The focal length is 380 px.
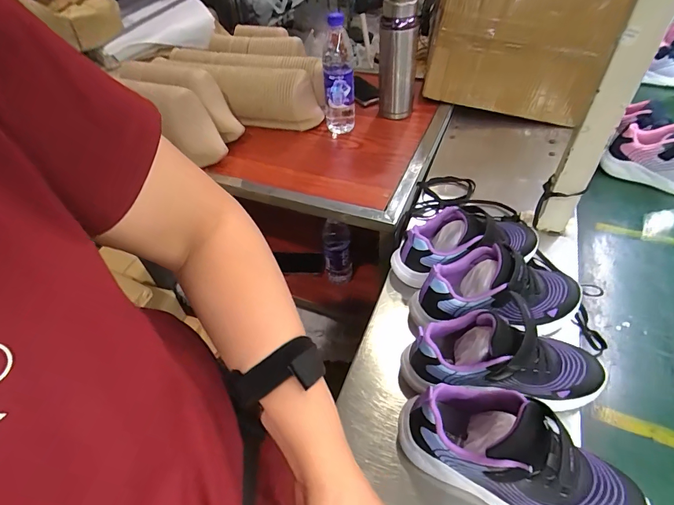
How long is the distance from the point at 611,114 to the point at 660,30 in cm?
9.3

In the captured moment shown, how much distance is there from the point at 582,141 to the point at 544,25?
0.349 meters

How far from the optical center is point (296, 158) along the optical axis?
787 mm

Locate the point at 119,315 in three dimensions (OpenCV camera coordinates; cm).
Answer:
(-11.4, 3.3, 19.6)

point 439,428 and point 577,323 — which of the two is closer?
point 439,428

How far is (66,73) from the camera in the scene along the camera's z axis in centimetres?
18.7

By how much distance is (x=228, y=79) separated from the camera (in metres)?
0.848

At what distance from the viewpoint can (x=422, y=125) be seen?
2.744 ft

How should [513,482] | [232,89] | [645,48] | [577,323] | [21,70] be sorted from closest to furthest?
[21,70] < [513,482] < [645,48] < [577,323] < [232,89]

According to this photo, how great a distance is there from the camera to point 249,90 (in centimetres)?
84.0

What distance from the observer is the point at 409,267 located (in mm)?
545

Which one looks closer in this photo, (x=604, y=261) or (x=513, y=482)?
(x=513, y=482)

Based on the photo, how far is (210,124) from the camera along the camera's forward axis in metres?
0.779

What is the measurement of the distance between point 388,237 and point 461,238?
0.154 meters

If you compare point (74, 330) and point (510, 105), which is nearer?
point (74, 330)

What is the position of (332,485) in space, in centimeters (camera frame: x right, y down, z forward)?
(-0.3, 14.1, 22.7)

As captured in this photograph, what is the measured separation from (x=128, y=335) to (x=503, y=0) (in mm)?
878

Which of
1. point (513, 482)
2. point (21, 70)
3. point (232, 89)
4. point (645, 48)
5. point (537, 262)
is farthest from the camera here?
point (232, 89)

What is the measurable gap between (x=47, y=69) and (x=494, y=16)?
33.74 inches

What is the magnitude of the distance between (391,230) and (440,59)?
0.492m

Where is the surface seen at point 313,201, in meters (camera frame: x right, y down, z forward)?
(-0.042, -0.091, 0.678)

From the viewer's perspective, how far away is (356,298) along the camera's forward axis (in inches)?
35.68

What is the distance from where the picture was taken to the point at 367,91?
1038 millimetres
